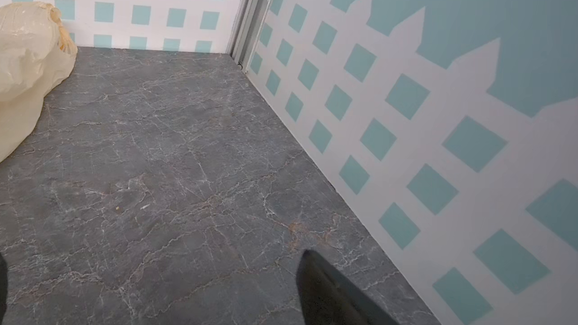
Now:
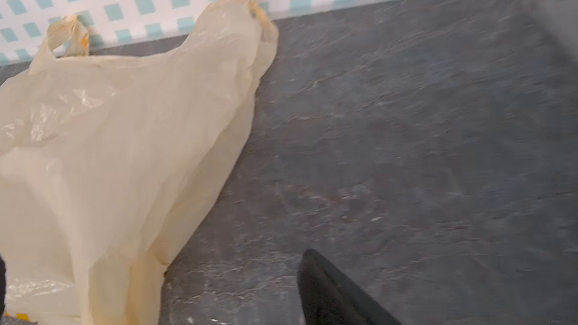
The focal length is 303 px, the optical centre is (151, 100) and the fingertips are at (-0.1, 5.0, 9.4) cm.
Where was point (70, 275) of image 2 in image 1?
out of view
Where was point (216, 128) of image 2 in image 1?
out of view
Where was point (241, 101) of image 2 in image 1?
[23, 84]
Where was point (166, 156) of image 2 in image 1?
out of view
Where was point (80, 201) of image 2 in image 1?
out of view
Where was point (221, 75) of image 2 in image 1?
[4, 54]
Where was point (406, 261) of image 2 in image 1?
[166, 241]
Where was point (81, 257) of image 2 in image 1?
out of view
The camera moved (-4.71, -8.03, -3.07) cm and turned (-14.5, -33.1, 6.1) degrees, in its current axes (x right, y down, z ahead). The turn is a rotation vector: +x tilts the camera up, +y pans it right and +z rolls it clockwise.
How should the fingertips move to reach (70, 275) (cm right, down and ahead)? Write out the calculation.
In image 1: out of view, so can't triangulate
Depth ~ 22.7 cm
Right of the camera ~ -6.1 cm
Down from the camera ~ 12.3 cm
From the fingertips = (right, down, depth) - fingertips = (-6.1, 12.3, 22.7) - (-0.1, 5.0, 9.4) = (-6.0, 7.3, 13.3) cm
Between the fingers? no
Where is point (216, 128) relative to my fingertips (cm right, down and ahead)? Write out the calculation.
In image 1: out of view, so can't triangulate
Depth ~ 26.2 cm
Right of the camera = (x - centre x) * depth / focal length = (216 - 151) * 26.2 / 303 = 5.6 cm
Down from the camera = (y - centre y) * depth / focal length = (128 - 100) * 26.2 / 303 = 2.4 cm
From the fingertips = (right, down, depth) - fingertips = (5.6, 2.4, 26.2) - (-0.1, 5.0, 9.4) = (5.7, -2.6, 16.8) cm
Between the fingers? no
